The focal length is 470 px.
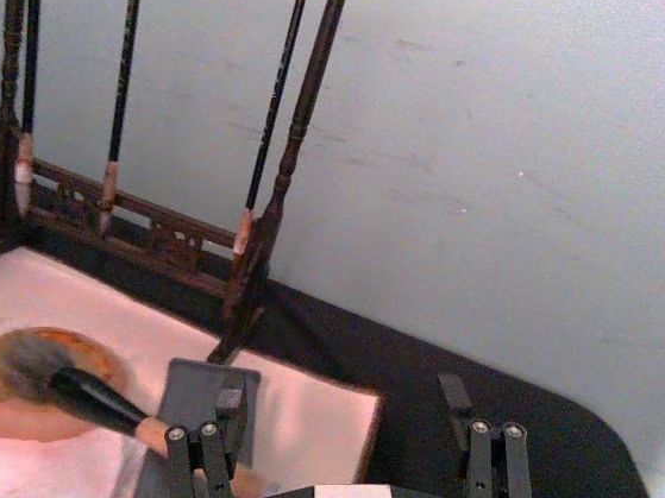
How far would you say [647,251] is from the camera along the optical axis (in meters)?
0.446

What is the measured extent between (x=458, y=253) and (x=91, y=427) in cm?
36.4

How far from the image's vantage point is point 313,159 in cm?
50.2

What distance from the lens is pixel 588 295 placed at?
1.548ft

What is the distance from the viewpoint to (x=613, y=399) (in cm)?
49.8

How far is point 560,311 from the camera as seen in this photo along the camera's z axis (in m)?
0.484

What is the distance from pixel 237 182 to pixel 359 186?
0.469ft

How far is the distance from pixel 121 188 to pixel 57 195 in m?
0.177

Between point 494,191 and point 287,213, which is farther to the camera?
point 287,213

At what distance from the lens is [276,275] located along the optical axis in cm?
55.6

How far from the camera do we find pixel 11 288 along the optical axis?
1.322 ft

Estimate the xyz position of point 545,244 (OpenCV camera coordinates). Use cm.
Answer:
(21.1, -0.5, 46.7)

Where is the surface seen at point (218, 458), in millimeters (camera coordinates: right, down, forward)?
(-32, 58, 129)

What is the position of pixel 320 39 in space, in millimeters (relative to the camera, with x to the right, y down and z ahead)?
(-8, -142, 314)

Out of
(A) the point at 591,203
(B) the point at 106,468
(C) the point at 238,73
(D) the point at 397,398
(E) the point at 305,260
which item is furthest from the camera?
(E) the point at 305,260

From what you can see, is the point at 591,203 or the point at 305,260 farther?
the point at 305,260

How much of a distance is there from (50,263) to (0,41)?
0.321 metres

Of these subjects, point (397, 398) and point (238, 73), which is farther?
point (238, 73)

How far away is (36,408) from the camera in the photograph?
0.936 ft

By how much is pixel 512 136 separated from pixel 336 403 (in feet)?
0.962

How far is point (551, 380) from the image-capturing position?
50.9 cm

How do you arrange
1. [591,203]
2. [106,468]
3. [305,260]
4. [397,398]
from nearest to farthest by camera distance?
[106,468] → [397,398] → [591,203] → [305,260]

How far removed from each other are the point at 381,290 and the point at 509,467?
1.320 feet
